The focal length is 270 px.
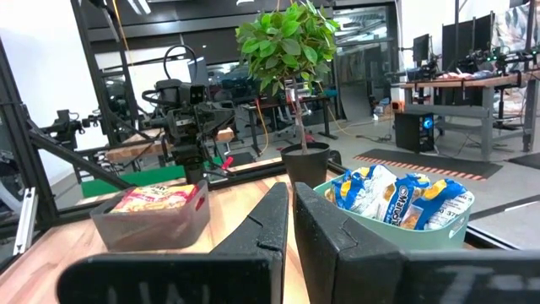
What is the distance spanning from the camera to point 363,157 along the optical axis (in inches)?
127.00

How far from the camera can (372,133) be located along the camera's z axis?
165.04 inches

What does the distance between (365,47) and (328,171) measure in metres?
4.944

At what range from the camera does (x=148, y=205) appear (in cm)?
48.0

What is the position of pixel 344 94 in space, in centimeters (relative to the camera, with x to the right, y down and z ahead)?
(139.4, -105.1, 511.7)

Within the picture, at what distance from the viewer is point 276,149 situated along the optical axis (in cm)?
396.0

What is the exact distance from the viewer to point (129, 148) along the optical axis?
1.649 meters

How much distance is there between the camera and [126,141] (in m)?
1.833

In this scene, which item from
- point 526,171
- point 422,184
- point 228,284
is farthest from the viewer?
point 526,171

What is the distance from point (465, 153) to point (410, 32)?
2679 millimetres

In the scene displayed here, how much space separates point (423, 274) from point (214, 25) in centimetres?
486.7

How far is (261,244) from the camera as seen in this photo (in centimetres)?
6.2

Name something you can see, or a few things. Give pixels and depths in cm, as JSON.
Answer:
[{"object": "dark bin", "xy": [152, 230], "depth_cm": 47.6}]

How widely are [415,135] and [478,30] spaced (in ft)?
5.656

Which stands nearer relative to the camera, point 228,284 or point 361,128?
point 228,284

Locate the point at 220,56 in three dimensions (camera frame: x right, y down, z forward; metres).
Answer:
(-0.776, -1.526, 4.460)

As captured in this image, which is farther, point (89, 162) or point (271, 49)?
point (89, 162)

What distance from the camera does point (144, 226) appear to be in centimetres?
47.5
